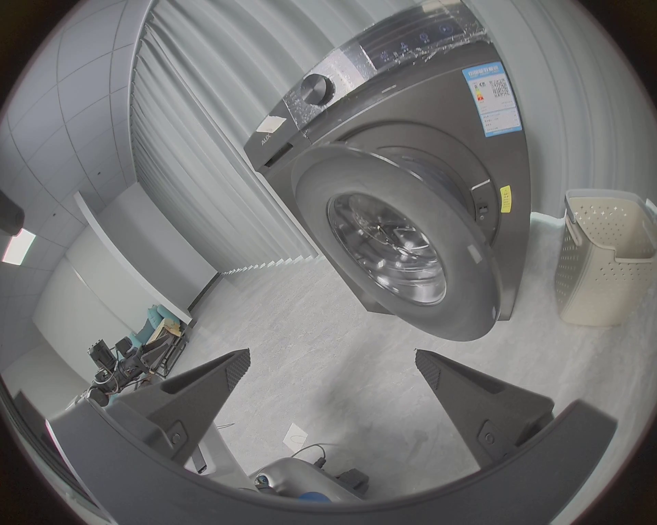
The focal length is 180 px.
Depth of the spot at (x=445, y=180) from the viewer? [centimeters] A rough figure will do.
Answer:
28
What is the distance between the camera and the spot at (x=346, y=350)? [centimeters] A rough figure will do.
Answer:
76
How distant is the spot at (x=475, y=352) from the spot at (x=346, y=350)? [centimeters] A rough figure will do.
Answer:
53
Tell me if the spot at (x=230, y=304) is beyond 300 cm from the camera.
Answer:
No
